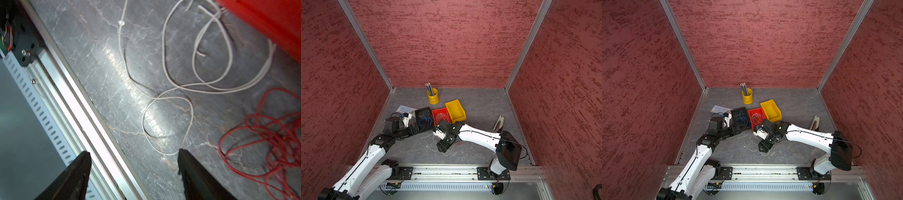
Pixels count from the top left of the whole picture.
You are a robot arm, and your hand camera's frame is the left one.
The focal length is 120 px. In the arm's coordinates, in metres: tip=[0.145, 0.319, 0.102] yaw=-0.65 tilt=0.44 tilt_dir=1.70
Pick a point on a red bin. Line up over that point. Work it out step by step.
Red bin: at (274, 18)
Going straight down, the gripper lands at: (153, 115)
Gap right in the image ≈ 0.099 m
Gap up in the image ≈ 0.101 m
Image right, in the arm's axes = (cos(yaw), sin(yaw)) = (cos(-0.65), sin(-0.65)) = (0.796, -0.605)
Image up, in the arm's axes = (-sin(yaw), cos(yaw)) = (0.605, 0.796)
Move = gap right * image right + gap up * image up = 0.099 * (0.796, -0.605) + 0.101 * (0.605, 0.796) = (0.140, 0.021) m
Goal = tip + move = (0.145, 0.319) + (0.140, 0.021) = (0.285, 0.340) m
Length of the move = sqrt(0.140^2 + 0.021^2) = 0.142 m
Already lined up (within 0.02 m)? 0.142 >= 0.02, so no
